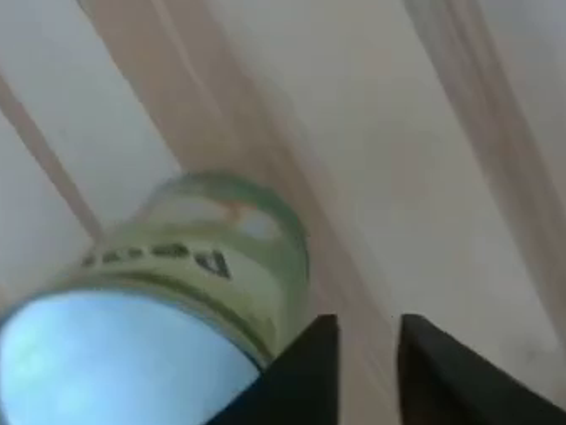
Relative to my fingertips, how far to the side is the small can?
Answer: 4.9 cm left
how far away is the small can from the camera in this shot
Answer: about 10.3 cm
